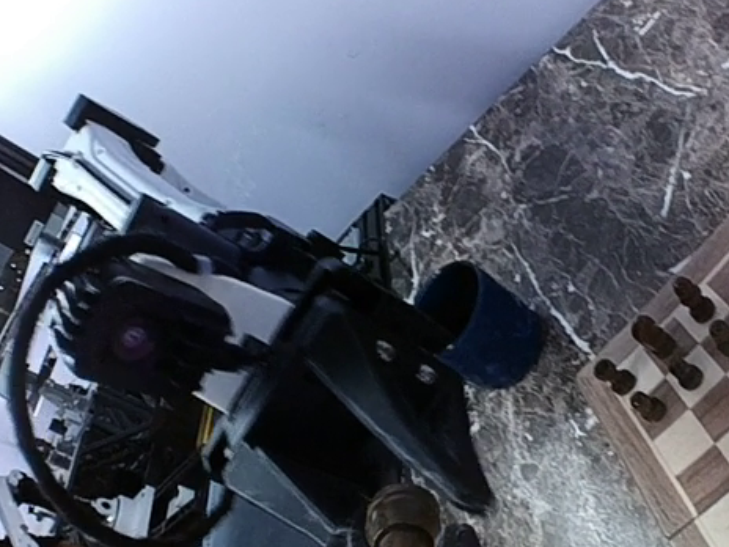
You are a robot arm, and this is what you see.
Query: Please tell me the depth of the surface at (x=148, y=162) as seen from the camera. Give it in centimeters. Number only.
Result: 49.1
Query: Please tell me the depth of the surface at (x=500, y=205) as seen from the camera. Give it in centimeters. Number only.
Result: 58.5
Query: Please tell me the depth of the surface at (x=249, y=527) as seen from the camera. Give it in centimeters. Number only.
Result: 69.2
Query: Please tell me the depth of the surface at (x=591, y=469) as seen from the camera. Give it in centimeters. Number only.
Result: 33.9
Query: Please tell me the depth of the surface at (x=384, y=184) as seen from the camera. Give it in centimeters. Number only.
Result: 84.5
